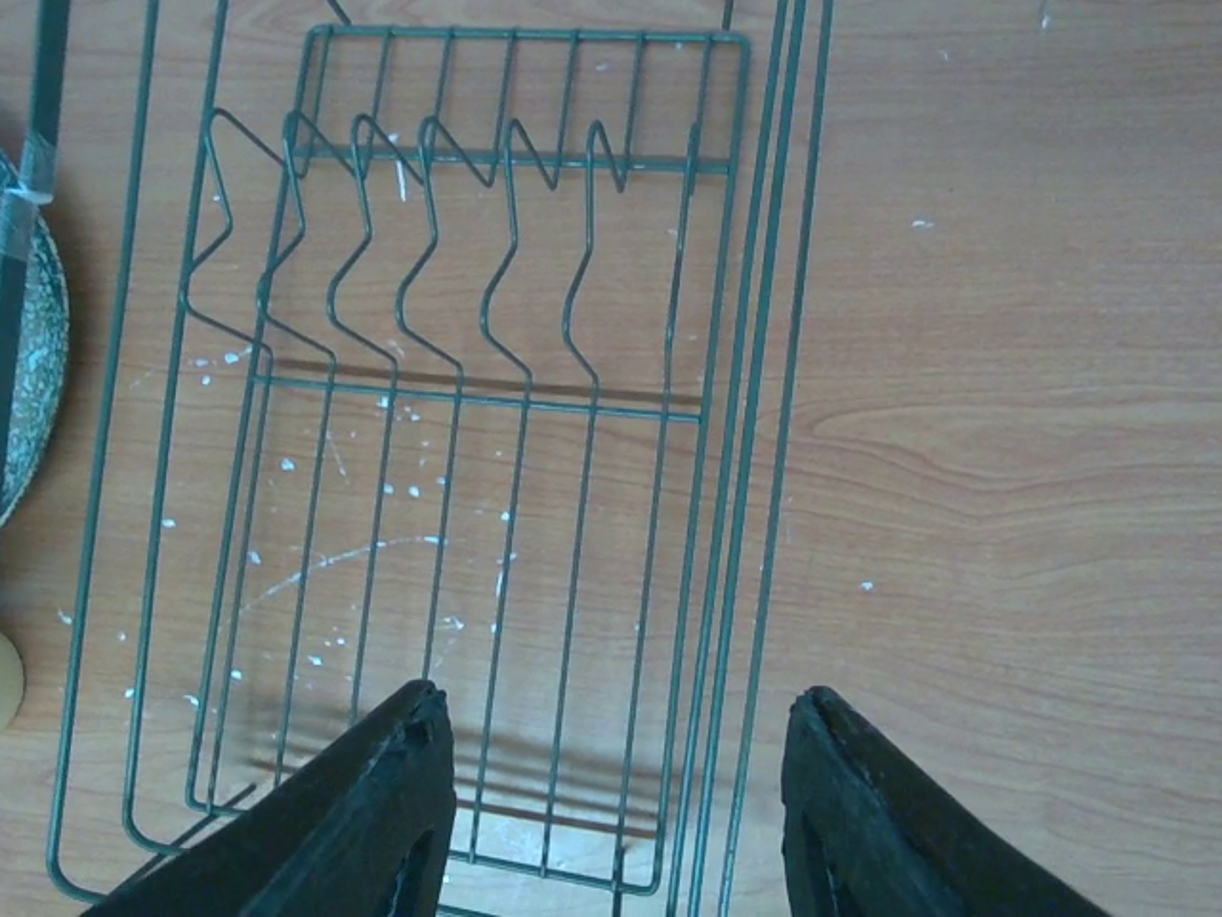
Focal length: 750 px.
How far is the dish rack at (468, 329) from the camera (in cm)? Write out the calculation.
Actual size ~ 32.7 cm
Edges: (100, 416), (782, 481)
Size in the image = sqrt((782 - 100)**2 + (481 - 416)**2) = 685 px
Depth = focal length * actual size / size in the image = 750 * 32.7 / 685 = 35.8 cm
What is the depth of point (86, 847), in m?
0.356
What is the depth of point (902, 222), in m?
0.314
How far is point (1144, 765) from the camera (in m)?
0.292
